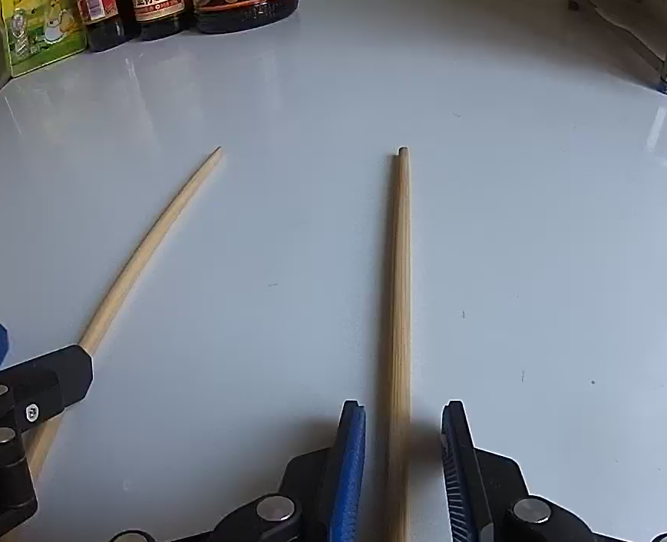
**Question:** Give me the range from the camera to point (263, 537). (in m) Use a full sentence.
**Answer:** The distance from the camera to point (263, 537) is 0.067 m.

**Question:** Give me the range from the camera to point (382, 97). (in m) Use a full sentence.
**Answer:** The distance from the camera to point (382, 97) is 0.259 m.

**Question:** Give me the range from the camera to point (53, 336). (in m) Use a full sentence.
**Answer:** The distance from the camera to point (53, 336) is 0.164 m.

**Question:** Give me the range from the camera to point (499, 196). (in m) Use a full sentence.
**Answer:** The distance from the camera to point (499, 196) is 0.189 m.

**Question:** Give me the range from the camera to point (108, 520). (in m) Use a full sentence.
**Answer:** The distance from the camera to point (108, 520) is 0.114 m.

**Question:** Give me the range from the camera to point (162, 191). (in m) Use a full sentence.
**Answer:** The distance from the camera to point (162, 191) is 0.218 m.

